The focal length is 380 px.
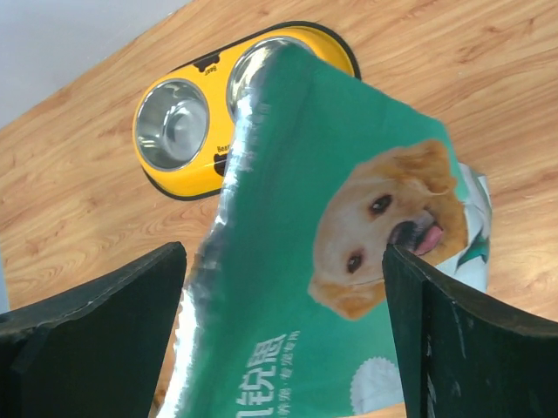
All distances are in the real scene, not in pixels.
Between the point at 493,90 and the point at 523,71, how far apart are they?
0.115 ft

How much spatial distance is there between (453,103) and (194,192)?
14.95 inches

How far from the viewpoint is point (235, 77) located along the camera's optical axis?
1.717 ft

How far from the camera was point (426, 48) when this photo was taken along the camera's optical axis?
45.4 cm

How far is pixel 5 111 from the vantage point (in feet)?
2.48

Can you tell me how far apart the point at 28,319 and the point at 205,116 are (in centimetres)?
52.3

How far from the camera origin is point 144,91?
64.6 cm

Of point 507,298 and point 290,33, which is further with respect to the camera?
point 290,33

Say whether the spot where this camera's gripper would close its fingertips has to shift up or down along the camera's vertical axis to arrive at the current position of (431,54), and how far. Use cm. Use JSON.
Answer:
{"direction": "up", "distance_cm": 20.9}

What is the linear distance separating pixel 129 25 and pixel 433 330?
0.69 m

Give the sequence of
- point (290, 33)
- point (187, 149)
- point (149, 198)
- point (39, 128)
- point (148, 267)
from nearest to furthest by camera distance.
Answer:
1. point (148, 267)
2. point (290, 33)
3. point (187, 149)
4. point (149, 198)
5. point (39, 128)

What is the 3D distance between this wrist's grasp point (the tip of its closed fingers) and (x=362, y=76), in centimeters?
40.4

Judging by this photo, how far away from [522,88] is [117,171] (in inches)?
24.40

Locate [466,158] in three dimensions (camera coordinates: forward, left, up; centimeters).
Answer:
(43.2, -22.2, 6.0)

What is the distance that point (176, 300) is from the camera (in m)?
0.14

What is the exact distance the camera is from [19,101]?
740mm

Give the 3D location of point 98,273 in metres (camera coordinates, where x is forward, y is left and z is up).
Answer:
(0.677, 0.320, -0.114)

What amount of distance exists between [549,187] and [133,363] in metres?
0.45

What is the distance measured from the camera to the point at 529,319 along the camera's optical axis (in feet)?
0.23

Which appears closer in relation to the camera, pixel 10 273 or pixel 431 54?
pixel 431 54

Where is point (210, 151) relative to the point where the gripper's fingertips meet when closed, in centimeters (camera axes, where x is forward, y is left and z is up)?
(37.9, 9.5, 9.8)

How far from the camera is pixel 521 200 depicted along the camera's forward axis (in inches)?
15.99

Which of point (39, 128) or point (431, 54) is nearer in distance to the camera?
point (431, 54)

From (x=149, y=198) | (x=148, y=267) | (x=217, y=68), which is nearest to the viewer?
(x=148, y=267)

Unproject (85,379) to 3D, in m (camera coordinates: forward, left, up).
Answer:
(0.082, 0.042, -0.037)

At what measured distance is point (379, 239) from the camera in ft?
0.64

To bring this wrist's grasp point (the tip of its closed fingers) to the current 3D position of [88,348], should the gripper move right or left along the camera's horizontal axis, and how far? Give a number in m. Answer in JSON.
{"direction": "left", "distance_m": 0.042}
